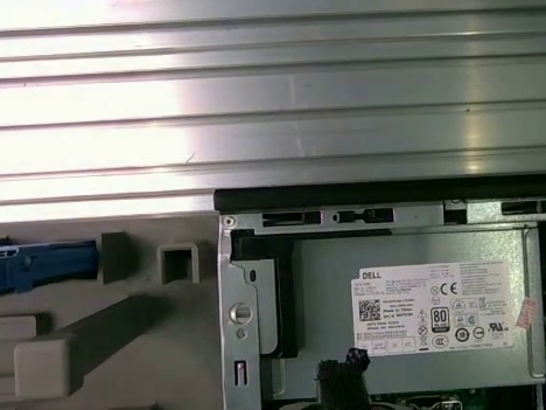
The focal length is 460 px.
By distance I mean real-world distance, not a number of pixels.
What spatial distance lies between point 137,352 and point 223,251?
0.211 metres

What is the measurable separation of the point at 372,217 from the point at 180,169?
0.217 m

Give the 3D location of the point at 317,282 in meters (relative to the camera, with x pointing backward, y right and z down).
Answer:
(-0.220, 0.022, 0.037)

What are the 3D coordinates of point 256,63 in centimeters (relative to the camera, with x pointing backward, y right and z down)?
(-38.2, -1.4, -11.7)

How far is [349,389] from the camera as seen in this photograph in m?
0.141

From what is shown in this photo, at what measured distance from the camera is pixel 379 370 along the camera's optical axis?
218 mm

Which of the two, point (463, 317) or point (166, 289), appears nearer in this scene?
point (463, 317)

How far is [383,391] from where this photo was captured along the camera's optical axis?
21.8 cm

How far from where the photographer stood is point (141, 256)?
1.251ft

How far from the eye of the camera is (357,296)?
0.219 m

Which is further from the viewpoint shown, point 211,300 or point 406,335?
point 211,300

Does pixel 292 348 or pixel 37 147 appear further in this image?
pixel 37 147

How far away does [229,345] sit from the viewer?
0.210 m

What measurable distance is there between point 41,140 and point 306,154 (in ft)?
0.715

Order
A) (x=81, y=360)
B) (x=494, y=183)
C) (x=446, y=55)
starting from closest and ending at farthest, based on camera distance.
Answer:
1. (x=494, y=183)
2. (x=81, y=360)
3. (x=446, y=55)

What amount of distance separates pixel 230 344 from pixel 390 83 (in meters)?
0.260

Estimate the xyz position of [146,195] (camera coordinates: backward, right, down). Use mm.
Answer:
(-387, -103, -8)

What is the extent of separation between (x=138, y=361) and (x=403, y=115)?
293 millimetres

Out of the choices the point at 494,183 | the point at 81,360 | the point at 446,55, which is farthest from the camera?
the point at 446,55

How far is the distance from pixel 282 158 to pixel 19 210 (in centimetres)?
22.0

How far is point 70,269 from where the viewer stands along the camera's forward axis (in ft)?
1.024

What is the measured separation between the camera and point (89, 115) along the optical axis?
391 millimetres

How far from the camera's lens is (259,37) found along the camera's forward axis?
38.2 cm
